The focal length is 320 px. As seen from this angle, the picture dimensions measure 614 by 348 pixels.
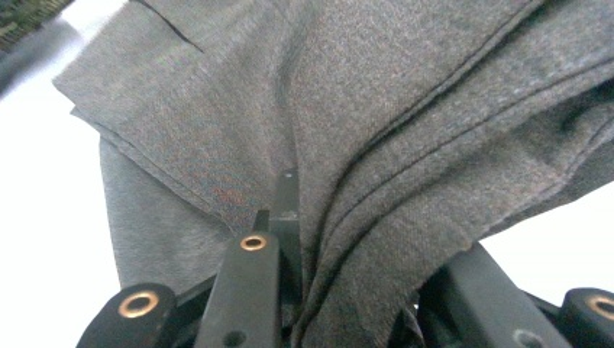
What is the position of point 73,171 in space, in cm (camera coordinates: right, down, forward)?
(-12.9, -0.1, 17.2)

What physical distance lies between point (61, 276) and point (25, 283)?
0.067 feet

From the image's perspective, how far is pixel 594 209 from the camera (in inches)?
4.45

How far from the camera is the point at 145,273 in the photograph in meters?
0.109

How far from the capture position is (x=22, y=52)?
0.218 metres

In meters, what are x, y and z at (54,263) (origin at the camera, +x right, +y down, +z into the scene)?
(-0.125, 0.044, 0.155)

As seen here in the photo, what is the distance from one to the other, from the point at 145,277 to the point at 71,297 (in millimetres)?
70

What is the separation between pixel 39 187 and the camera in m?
0.174

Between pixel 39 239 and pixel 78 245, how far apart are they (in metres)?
0.026

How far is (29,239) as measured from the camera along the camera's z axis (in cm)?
16.3

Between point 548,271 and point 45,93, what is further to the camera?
point 45,93

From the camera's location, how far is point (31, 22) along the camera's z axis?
0.221 meters

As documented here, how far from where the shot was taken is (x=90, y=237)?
15.5 centimetres

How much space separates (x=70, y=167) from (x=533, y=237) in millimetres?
222

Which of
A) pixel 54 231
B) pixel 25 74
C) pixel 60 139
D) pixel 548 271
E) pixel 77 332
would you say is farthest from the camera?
pixel 25 74

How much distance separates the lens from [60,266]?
15.3cm

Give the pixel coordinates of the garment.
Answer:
(377, 180)

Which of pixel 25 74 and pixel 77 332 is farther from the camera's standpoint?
pixel 25 74
